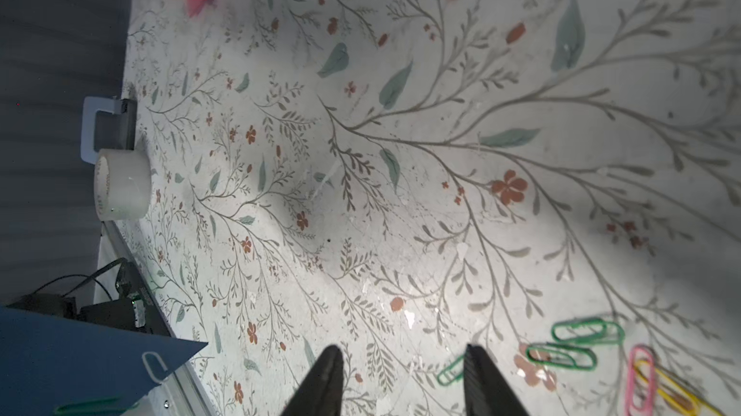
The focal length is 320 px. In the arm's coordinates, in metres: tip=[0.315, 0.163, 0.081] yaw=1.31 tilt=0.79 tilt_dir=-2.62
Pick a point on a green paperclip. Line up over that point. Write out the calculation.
Green paperclip: pixel (555, 355)
Going straight down, the gripper lands at: (497, 303)
Error right in the image ≈ 0.026 m
Error up in the image ≈ -0.017 m
Image right, in the arm's axes = (cos(yaw), sin(yaw)) = (cos(1.31), sin(1.31)) = (0.258, 0.966)
Image up, in the arm's axes = (-sin(yaw), cos(yaw)) = (-0.966, 0.258)
Move = error right × image right + error up × image up = 0.026 × (0.258, 0.966) + (-0.017) × (-0.966, 0.258) = (0.023, 0.021) m
Goal = tip + move = (0.315, 0.163) + (0.023, 0.021) = (0.338, 0.184) m
Length of the move = √(0.023² + 0.021²) = 0.031 m
Lined up before moving (within 0.02 m)? 0.031 ≥ 0.02, so no
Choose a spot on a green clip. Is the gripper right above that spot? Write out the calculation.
Green clip: pixel (600, 337)
Going straight down, the gripper lands at: (497, 303)
Error right in the image ≈ 0.043 m
Error up in the image ≈ -0.005 m
Image right, in the arm's axes = (cos(yaw), sin(yaw)) = (cos(1.31), sin(1.31)) = (0.258, 0.966)
Image up, in the arm's axes = (-sin(yaw), cos(yaw)) = (-0.966, 0.258)
Move = error right × image right + error up × image up = 0.043 × (0.258, 0.966) + (-0.005) × (-0.966, 0.258) = (0.016, 0.040) m
Goal = tip + move = (0.315, 0.163) + (0.016, 0.040) = (0.331, 0.203) m
Length of the move = √(0.016² + 0.040²) = 0.043 m
Lined up (within 0.02 m)? 0.043 ≥ 0.02, so no
